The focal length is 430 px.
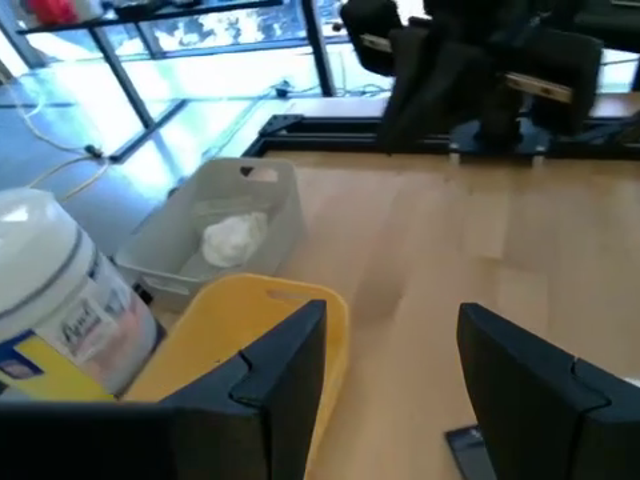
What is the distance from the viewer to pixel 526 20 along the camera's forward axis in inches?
10.65

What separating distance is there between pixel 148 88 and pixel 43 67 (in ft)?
5.810

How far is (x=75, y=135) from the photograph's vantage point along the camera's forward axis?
3114mm

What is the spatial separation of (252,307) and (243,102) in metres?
2.767

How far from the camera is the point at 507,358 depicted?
76 millimetres

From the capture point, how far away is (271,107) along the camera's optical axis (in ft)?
9.203

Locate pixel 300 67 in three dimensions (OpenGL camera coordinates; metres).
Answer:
(-0.136, 1.263, -3.183)

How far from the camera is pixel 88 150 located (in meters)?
2.888

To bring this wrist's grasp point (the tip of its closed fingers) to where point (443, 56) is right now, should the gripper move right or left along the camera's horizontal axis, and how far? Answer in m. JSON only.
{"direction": "right", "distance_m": 0.059}

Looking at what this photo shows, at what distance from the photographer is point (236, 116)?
280.9 centimetres

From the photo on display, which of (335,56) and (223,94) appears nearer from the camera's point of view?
(335,56)

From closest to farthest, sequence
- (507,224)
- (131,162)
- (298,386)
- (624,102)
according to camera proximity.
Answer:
1. (298,386)
2. (507,224)
3. (624,102)
4. (131,162)

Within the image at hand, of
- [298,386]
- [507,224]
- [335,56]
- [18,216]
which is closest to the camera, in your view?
[298,386]

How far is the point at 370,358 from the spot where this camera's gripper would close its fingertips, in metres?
0.305

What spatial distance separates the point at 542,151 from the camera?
1.716 ft

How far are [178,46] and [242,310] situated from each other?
12.773 ft

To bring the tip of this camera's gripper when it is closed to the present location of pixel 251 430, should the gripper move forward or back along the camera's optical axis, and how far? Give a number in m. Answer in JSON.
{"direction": "back", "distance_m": 0.055}

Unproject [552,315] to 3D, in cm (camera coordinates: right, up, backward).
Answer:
(21.6, -7.0, -38.2)

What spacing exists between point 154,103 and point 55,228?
10.763ft

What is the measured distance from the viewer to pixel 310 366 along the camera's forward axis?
3.26 inches

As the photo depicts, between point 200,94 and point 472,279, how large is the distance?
3147mm

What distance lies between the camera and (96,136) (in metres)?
3.021

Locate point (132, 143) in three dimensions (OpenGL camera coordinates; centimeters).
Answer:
(-117.5, 60.9, -281.2)

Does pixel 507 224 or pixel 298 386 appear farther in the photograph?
pixel 507 224

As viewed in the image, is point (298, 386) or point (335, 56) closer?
point (298, 386)

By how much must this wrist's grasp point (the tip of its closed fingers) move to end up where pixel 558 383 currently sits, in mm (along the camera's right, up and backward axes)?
(18, -2, 46)
